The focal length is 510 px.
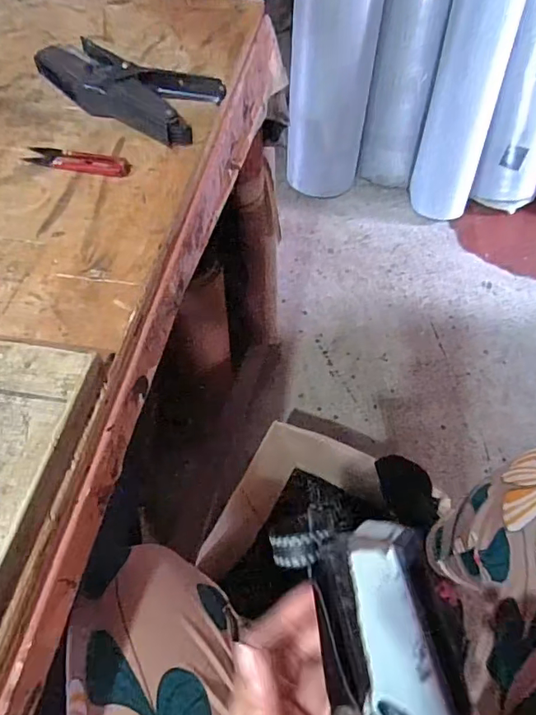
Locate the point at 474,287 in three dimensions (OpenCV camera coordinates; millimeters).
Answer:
(584, -199, 1435)

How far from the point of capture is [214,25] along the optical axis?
0.591 m

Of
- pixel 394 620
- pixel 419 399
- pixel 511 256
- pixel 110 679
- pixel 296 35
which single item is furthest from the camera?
pixel 511 256

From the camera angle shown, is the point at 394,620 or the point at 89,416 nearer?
the point at 394,620

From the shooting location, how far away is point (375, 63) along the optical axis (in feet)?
4.642

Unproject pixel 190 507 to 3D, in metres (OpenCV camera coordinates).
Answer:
(-0.144, 0.280, 0.947)

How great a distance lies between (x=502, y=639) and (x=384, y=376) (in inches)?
35.37

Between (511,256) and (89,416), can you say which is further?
(511,256)

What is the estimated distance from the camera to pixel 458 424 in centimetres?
118.9

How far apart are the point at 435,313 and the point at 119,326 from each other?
1.182 m

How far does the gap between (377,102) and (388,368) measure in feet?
2.651

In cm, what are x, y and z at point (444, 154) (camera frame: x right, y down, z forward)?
(51.0, -58.8, 146.5)

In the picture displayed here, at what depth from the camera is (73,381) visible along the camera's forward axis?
0.291 m

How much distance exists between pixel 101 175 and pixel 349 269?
110.5cm

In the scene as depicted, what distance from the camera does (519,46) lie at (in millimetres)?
1328

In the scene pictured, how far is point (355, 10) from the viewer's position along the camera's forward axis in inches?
50.02

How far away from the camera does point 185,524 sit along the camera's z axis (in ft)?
3.036

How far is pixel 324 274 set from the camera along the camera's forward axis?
147.3cm

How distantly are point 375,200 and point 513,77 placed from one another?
48.2cm

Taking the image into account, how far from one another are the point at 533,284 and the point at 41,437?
1458 mm

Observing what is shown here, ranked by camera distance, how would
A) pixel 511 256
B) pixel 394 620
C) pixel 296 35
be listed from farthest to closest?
pixel 511 256 → pixel 296 35 → pixel 394 620

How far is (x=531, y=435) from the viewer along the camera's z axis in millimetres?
1170

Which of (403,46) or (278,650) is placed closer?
(278,650)
